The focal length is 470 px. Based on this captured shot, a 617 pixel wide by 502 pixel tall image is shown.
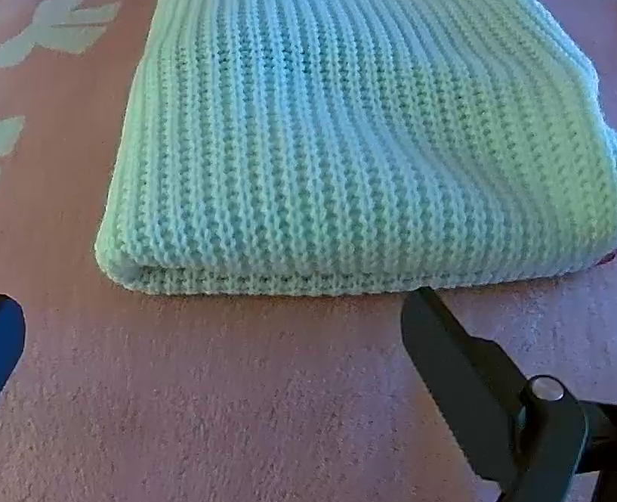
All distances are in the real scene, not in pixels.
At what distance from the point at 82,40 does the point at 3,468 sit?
0.269 meters

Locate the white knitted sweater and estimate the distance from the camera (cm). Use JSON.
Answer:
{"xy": [370, 128], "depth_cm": 15.8}

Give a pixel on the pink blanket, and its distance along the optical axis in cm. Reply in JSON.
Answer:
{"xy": [211, 423], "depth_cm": 14.6}

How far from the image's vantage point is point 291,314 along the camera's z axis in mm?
171

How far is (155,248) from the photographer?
0.138m

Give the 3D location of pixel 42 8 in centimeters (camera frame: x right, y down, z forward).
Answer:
(-20.9, -19.1, 29.0)

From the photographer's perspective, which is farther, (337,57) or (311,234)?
(337,57)

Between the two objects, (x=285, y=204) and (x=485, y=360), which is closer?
(x=485, y=360)

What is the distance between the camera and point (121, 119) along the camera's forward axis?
0.222 metres

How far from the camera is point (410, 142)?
0.157 m

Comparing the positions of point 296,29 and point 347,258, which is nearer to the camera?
point 347,258

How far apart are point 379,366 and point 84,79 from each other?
227 mm

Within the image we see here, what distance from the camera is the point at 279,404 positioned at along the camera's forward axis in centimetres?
15.2

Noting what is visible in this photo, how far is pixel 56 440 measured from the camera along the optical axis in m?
0.133

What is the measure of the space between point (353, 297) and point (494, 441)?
103mm

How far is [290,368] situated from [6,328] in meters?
0.096

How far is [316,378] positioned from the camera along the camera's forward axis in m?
0.159

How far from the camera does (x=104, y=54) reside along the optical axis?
0.256 meters

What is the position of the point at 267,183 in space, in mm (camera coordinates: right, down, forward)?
(-13, -21, 143)
